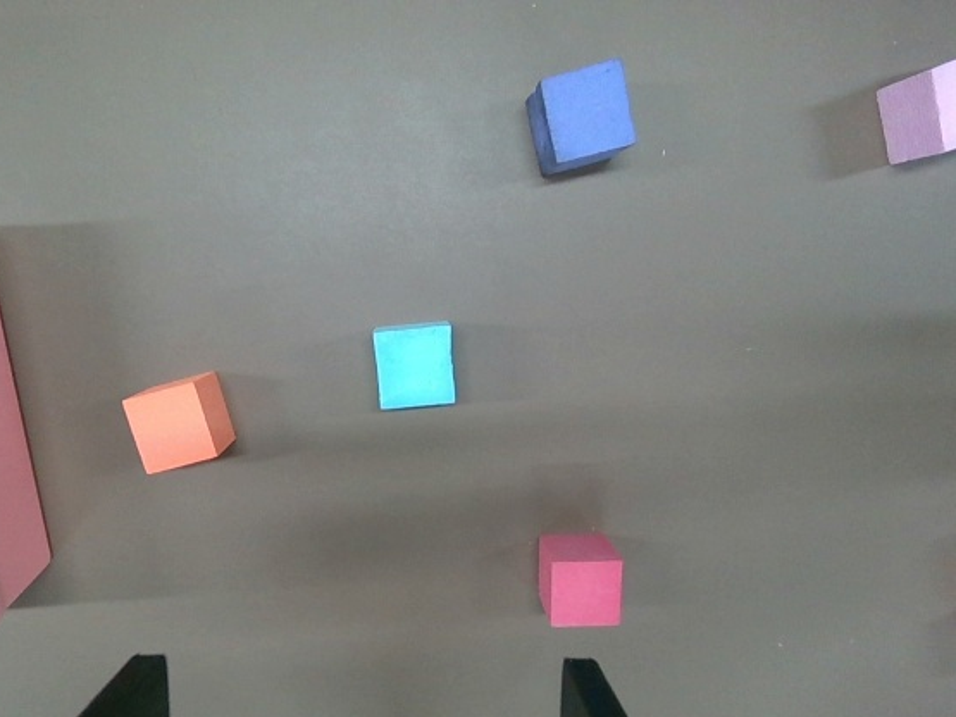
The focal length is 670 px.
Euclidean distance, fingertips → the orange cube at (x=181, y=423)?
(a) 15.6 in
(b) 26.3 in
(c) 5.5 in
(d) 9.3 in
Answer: (a)
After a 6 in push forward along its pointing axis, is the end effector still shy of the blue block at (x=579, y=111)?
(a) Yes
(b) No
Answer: (a)
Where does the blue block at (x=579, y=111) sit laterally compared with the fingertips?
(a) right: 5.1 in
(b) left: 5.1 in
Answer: (a)
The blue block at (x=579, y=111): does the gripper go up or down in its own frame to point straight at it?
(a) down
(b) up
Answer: (b)
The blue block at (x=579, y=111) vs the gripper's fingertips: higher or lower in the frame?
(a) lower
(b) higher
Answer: (b)
